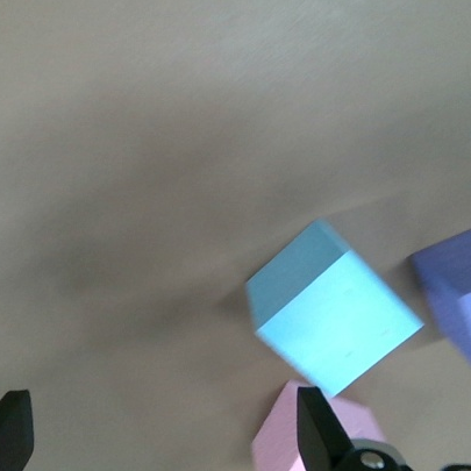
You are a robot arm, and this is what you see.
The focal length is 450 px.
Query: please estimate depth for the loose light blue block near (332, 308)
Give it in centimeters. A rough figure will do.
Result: 23 cm
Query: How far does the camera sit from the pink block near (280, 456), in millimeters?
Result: 271 mm
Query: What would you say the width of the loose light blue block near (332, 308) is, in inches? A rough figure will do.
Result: 3 in
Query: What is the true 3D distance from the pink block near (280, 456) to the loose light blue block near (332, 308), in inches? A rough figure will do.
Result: 4 in
